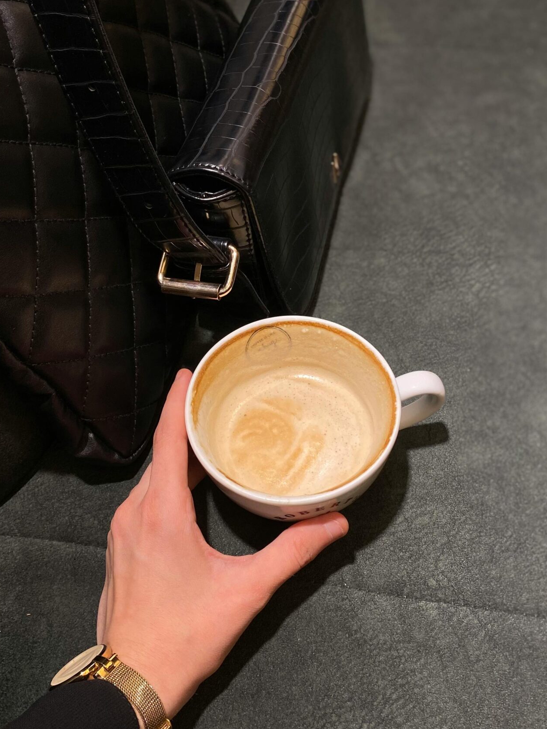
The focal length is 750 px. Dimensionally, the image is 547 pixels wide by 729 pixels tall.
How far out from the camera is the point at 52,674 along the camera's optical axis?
0.55 m

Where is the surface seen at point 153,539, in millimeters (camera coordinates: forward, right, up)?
(515, -81, -116)

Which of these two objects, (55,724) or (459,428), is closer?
(55,724)

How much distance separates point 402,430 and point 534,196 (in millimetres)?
314

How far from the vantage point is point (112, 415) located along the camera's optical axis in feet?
1.94

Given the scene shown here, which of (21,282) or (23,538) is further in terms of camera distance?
(23,538)

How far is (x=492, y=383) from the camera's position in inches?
26.2

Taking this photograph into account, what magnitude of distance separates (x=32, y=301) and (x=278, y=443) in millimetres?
203

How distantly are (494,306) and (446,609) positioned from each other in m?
0.28

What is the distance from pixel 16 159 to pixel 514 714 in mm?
500

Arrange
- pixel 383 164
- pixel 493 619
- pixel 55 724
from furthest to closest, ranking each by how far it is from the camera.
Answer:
1. pixel 383 164
2. pixel 493 619
3. pixel 55 724

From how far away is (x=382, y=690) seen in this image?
21.1 inches

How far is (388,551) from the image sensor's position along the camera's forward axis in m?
0.58

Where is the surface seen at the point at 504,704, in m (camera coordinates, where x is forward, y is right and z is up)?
(0.53, 0.15, -0.23)

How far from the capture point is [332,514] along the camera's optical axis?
1.72ft

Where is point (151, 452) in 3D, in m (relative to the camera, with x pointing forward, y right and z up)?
(0.64, -0.10, -0.07)

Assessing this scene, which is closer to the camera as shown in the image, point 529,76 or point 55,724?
point 55,724

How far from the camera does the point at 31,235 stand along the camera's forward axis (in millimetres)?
510

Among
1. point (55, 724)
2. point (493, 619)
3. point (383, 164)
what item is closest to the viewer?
point (55, 724)

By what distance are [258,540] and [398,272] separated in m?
0.30

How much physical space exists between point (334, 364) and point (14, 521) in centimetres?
29

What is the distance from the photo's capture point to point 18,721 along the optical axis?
1.55 ft

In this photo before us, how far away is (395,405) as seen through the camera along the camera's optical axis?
0.52 m
